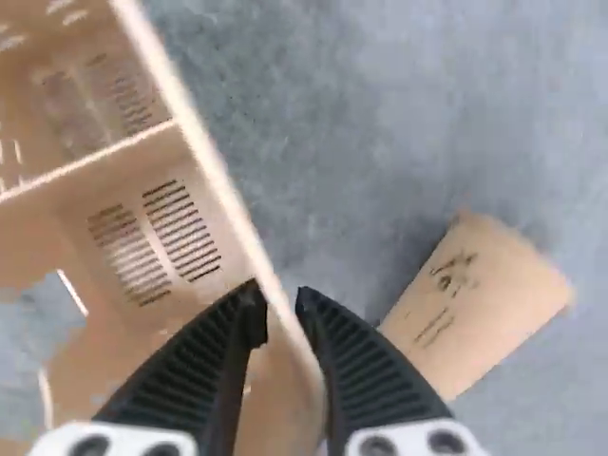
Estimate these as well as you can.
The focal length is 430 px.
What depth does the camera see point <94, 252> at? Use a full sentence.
In camera coordinates, point <94, 252> has a depth of 21.7 centimetres.
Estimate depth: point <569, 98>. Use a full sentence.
The camera depth at point <569, 98> is 29.0 centimetres.
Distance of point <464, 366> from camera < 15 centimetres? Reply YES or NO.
NO.
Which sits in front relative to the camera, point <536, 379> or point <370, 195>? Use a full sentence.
Of point <536, 379> and point <370, 195>, the one in front from the camera's view is point <370, 195>.
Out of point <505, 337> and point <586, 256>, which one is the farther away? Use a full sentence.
For point <505, 337> versus point <586, 256>, the deeper object is point <586, 256>.
